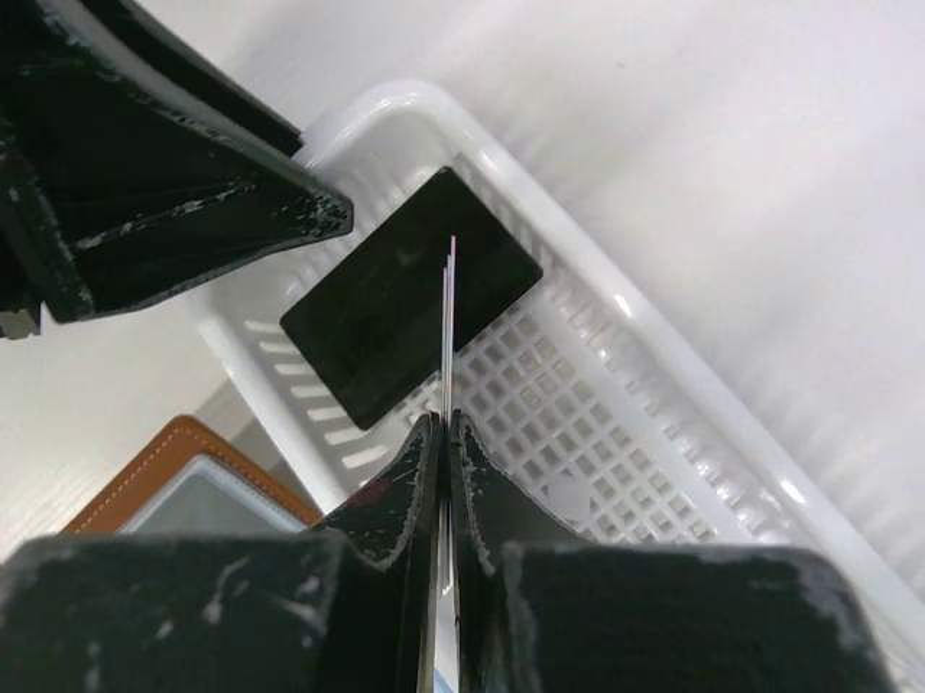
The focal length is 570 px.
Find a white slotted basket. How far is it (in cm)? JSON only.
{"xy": [586, 393], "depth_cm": 19.1}
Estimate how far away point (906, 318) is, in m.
0.174
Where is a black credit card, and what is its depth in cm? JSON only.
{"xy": [364, 328], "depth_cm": 20.5}
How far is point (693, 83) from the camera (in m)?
0.193
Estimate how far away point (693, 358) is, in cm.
18.2
